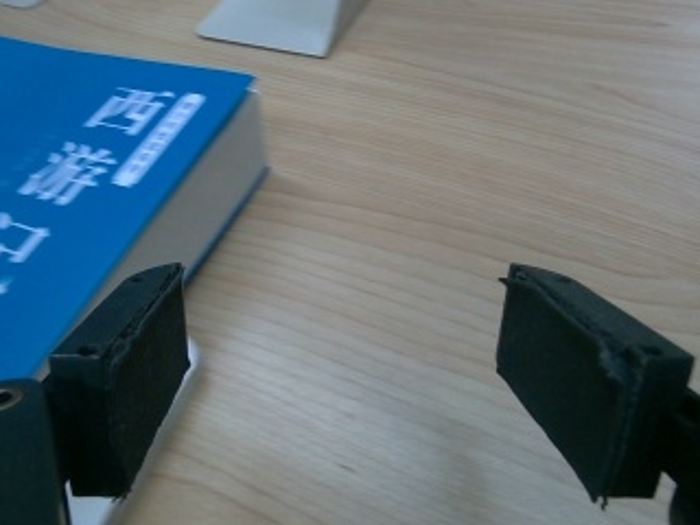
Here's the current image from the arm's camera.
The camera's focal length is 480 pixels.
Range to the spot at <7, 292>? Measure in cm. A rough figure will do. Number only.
12
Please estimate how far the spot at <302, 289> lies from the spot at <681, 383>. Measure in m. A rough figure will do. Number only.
0.12
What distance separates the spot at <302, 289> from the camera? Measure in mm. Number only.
167
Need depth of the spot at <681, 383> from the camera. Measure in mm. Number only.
62
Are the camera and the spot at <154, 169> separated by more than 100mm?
yep
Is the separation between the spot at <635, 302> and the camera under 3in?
nope
